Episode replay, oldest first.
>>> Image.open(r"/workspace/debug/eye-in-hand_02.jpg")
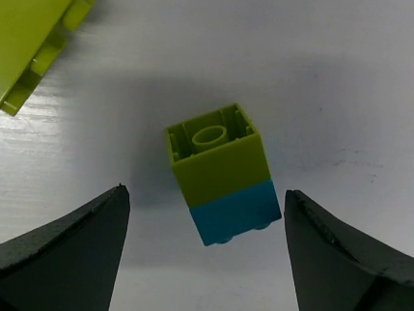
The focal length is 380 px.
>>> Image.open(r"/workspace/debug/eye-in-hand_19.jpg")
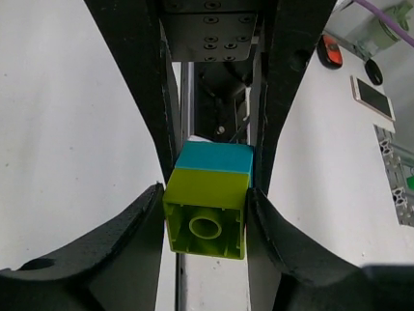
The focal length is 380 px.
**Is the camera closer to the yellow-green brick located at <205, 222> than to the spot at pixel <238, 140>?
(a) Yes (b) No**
a

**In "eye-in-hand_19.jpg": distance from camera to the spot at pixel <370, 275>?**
1.3 in

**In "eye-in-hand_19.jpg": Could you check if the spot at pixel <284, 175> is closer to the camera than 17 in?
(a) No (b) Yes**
a

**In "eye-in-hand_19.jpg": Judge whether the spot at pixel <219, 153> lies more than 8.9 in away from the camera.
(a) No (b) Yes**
a

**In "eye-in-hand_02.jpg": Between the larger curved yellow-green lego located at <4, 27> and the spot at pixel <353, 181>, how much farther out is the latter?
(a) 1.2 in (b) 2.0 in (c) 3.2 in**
c

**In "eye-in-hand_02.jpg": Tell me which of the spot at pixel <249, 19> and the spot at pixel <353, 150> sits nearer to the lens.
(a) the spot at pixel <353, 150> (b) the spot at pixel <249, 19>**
b

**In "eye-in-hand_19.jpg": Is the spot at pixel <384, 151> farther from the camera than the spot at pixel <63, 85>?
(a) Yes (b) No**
a

